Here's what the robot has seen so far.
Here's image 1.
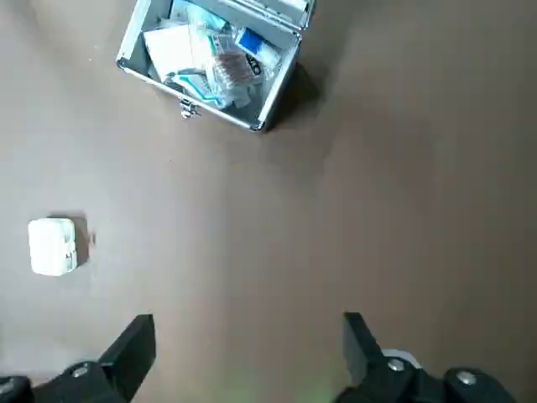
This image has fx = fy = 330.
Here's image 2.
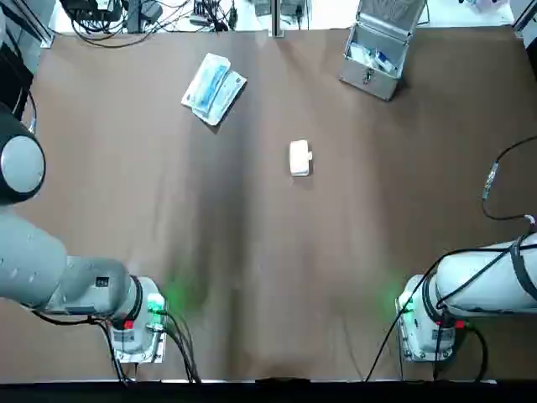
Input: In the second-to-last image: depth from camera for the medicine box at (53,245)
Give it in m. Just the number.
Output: 0.626
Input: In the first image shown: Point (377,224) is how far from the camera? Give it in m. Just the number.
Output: 0.637
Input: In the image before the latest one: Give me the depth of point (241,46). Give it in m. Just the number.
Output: 0.559
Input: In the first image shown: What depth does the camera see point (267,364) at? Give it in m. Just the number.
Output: 0.690
